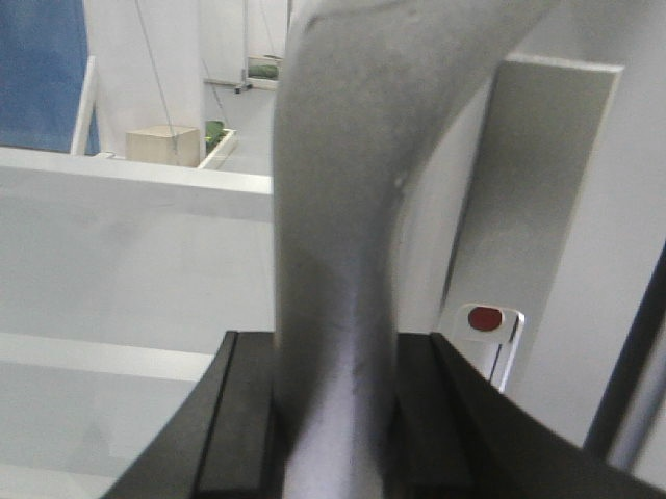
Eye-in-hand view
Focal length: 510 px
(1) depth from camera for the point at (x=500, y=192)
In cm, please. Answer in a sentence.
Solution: The point at (x=500, y=192) has a depth from the camera of 24 centimetres.
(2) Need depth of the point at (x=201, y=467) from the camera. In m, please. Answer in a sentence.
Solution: The point at (x=201, y=467) sits 0.07 metres from the camera.
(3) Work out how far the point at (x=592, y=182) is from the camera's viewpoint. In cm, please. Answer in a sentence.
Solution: The z-distance from the camera to the point at (x=592, y=182) is 24 centimetres.
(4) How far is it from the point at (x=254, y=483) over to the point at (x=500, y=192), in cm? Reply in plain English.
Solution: Straight-line distance, the point at (x=254, y=483) to the point at (x=500, y=192): 20 centimetres.
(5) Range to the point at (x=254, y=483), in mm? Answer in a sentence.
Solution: In this image, the depth of the point at (x=254, y=483) is roughly 68 millimetres.
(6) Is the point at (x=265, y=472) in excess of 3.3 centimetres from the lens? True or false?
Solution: true
